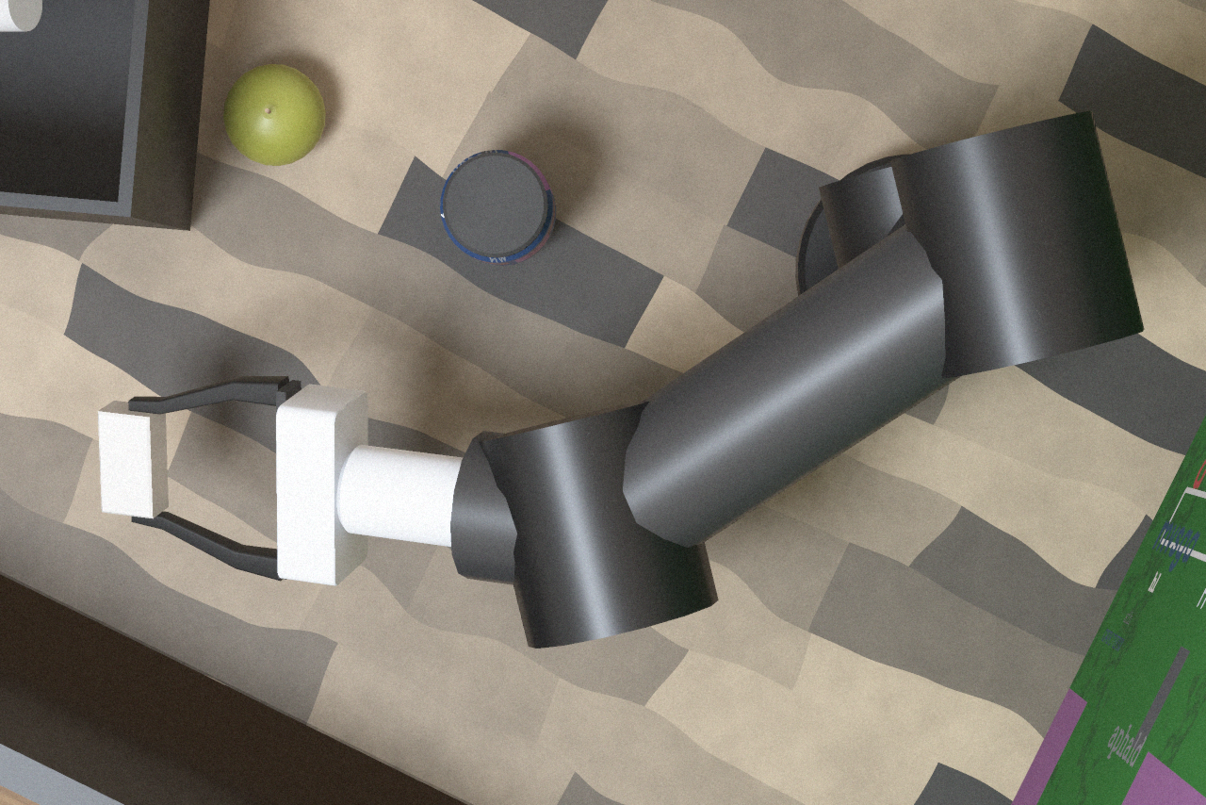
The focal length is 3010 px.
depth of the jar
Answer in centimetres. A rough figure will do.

Around 172 centimetres.

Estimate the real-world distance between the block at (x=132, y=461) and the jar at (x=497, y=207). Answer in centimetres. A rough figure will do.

Around 25 centimetres.

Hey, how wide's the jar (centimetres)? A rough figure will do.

Around 7 centimetres.

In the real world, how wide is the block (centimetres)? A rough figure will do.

Around 4 centimetres.

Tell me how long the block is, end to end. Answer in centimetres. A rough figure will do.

Around 6 centimetres.

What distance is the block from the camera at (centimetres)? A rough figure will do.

Around 168 centimetres.

